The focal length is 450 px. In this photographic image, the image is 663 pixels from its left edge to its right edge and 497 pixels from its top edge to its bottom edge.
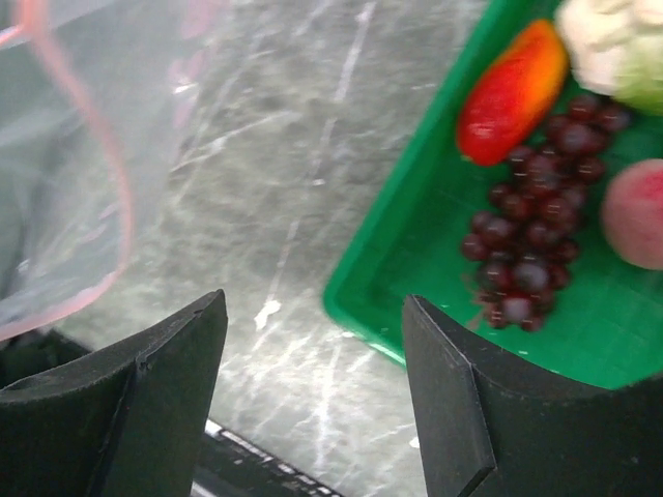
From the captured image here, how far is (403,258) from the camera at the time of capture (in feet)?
1.271

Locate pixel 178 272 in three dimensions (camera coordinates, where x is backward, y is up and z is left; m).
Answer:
(-0.469, -0.025, 0.160)

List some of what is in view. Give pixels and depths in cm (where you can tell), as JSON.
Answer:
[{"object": "purple grapes", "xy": [530, 243], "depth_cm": 30.4}, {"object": "pale green-white leafy vegetable", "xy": [655, 47], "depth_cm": 27.9}, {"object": "bag", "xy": [19, 207]}]

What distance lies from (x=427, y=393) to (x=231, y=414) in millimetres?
369

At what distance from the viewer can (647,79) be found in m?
0.292

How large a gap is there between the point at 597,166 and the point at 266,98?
0.300 m

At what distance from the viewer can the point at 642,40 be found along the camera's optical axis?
11.05 inches

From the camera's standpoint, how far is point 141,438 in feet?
0.277

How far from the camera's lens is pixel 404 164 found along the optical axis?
1.093 feet

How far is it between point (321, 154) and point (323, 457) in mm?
276

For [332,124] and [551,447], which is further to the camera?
[332,124]

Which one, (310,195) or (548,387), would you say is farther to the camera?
(310,195)

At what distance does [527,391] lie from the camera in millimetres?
67

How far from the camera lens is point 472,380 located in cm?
7.7

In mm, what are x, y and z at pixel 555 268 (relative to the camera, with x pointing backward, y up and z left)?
(-315, -14, -158)

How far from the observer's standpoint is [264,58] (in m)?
0.453

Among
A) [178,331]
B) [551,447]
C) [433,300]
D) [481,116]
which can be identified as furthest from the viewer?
[433,300]

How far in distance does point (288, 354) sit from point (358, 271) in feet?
0.387
